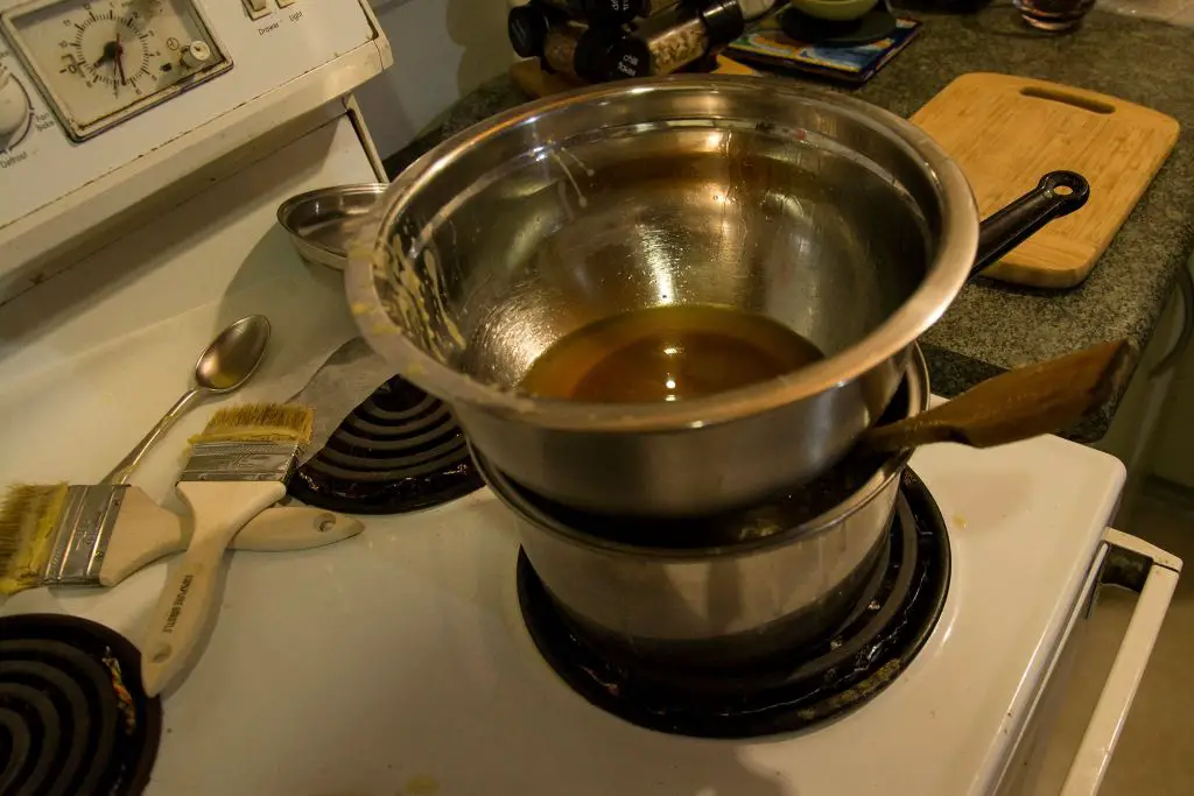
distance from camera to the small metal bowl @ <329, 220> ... 71.7 centimetres
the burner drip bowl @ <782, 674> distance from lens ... 50.9 centimetres
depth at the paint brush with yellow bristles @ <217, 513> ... 59.5 centimetres
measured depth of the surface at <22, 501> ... 60.2 centimetres
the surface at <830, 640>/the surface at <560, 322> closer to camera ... the surface at <830, 640>
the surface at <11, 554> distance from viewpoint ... 59.2 centimetres
